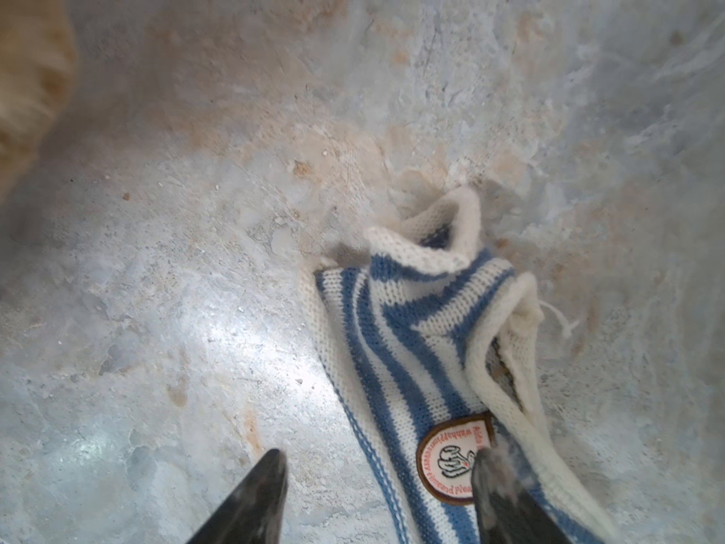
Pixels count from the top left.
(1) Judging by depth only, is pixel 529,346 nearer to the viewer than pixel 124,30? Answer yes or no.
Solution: Yes.
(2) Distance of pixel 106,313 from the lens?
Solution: 0.160 metres.
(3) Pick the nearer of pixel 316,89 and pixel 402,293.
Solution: Pixel 402,293.
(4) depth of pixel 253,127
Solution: 0.143 metres.
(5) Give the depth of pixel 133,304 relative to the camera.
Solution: 0.157 metres.
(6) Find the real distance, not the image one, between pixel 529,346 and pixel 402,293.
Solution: 0.067 metres.
